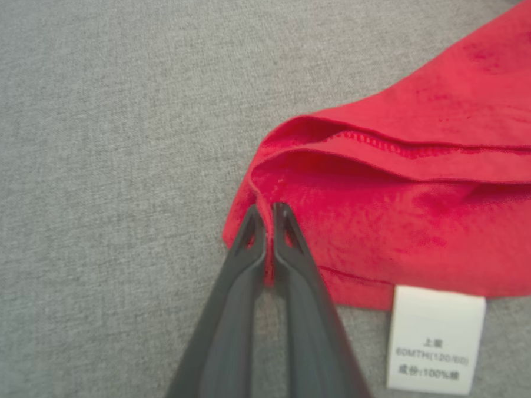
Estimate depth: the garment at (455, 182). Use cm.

9.6

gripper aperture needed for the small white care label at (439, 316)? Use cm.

2.7

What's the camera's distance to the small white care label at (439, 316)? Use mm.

86

